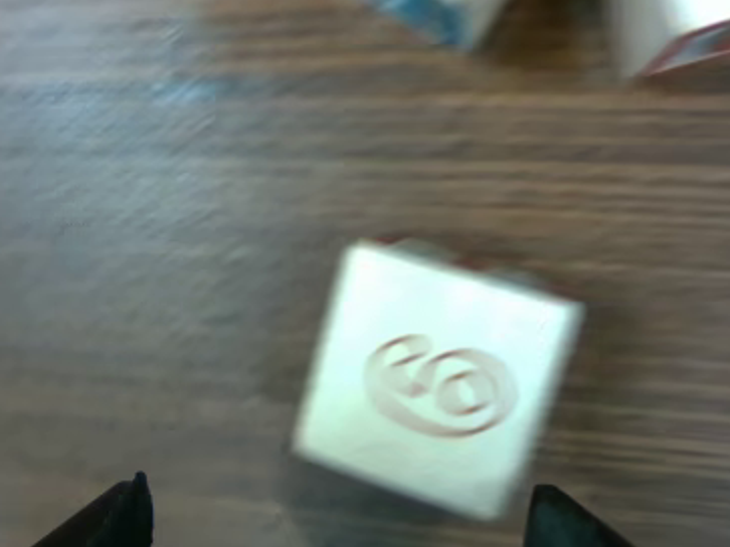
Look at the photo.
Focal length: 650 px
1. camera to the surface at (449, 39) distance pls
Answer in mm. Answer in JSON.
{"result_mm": 104}
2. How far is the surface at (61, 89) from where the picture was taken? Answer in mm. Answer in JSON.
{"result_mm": 122}
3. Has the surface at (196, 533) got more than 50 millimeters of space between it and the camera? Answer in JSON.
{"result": true}
